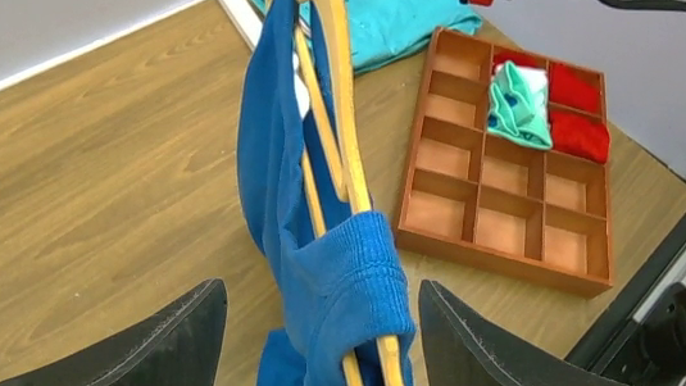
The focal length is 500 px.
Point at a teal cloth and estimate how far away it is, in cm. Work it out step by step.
Pixel: (517, 117)
Edge pixels: (520, 72), (520, 144)
Size in pixels = 144 − 72 = 72 px
True size ≈ 9.3 cm
Depth = focal length × true size / size in pixels = 500 × 9.3 / 72 = 64.6 cm
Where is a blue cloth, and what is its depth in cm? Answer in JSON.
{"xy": [341, 280], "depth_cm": 18.8}
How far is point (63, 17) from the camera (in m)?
0.637
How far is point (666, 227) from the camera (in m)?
0.690
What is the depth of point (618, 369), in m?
0.577
